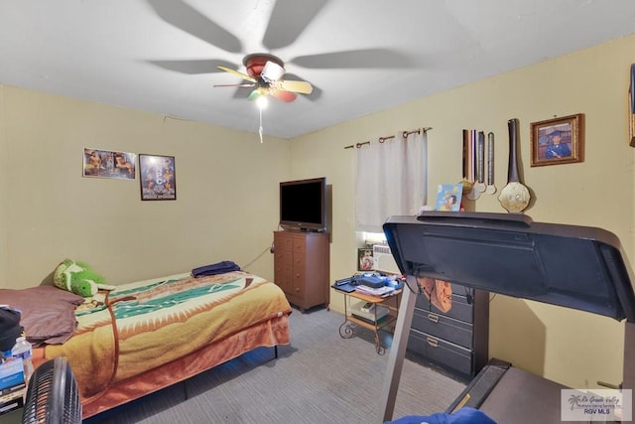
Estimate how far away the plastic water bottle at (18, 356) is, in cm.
115.6
